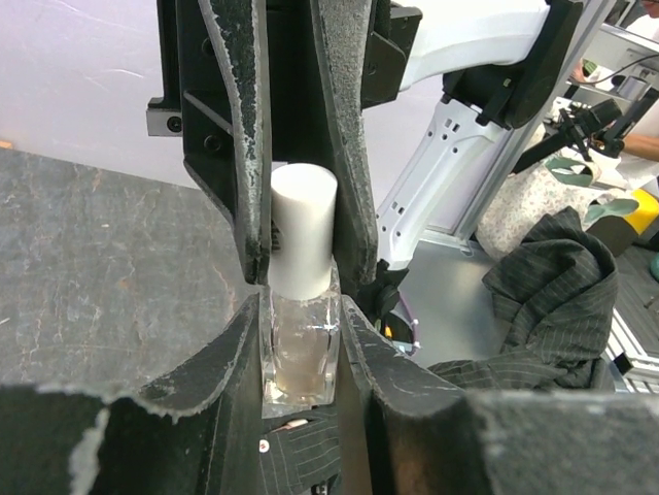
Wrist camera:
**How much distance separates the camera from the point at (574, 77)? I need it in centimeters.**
roughly 88.3 cm

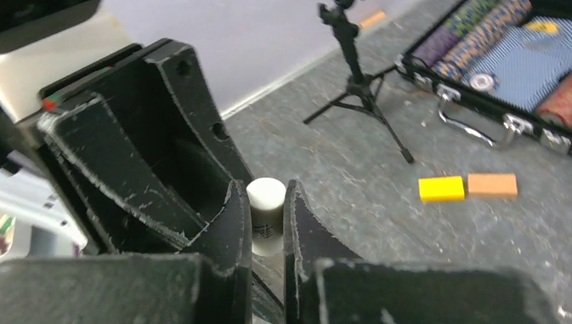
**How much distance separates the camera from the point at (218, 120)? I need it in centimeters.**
roughly 17.1 cm

